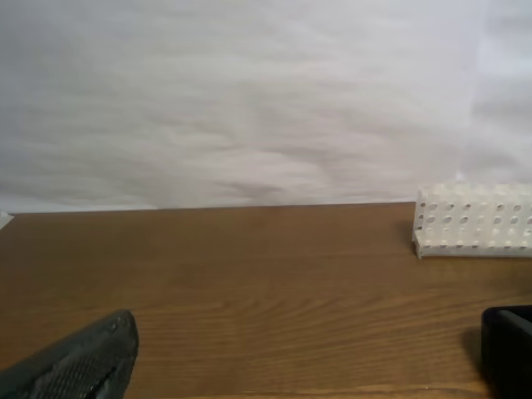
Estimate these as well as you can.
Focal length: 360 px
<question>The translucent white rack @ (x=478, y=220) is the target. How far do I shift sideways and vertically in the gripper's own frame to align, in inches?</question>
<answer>Right: 8.0 in, down: 6.5 in</answer>
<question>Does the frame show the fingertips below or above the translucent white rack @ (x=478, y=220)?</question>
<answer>Below</answer>
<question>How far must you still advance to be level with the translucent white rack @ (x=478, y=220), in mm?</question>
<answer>360 mm</answer>
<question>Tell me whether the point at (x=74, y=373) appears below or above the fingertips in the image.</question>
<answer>Below</answer>
